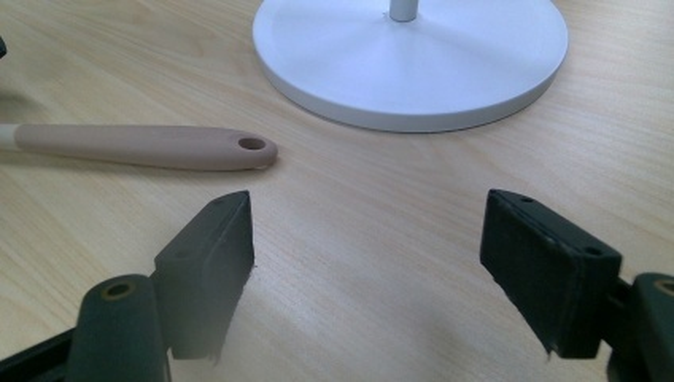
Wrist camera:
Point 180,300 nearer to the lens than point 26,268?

yes

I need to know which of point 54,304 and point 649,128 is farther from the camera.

point 649,128

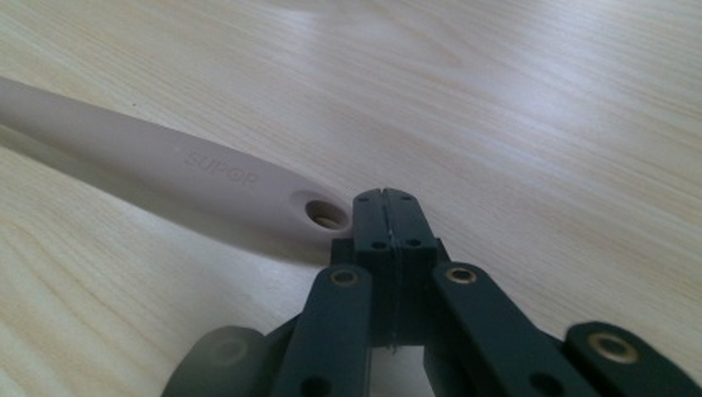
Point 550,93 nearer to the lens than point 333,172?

no

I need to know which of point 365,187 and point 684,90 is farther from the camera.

point 684,90

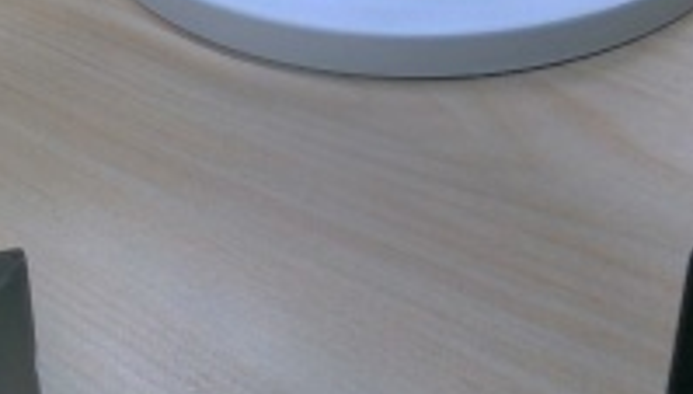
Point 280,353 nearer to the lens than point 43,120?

yes

